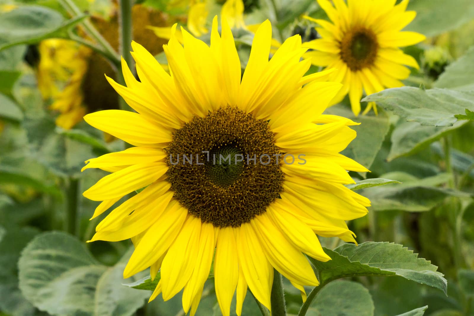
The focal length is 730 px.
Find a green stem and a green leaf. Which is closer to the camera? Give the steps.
Green stem: at (453, 207), depth ≈ 79.4 cm
Green leaf: at (379, 263), depth ≈ 51.2 cm
Depths: 51.2 < 79.4
Answer: green leaf
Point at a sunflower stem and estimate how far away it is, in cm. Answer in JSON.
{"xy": [72, 206], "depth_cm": 89.7}
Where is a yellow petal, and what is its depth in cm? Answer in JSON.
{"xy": [255, 264], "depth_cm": 52.2}
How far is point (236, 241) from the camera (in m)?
0.539
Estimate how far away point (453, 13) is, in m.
0.839
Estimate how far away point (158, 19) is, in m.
0.864
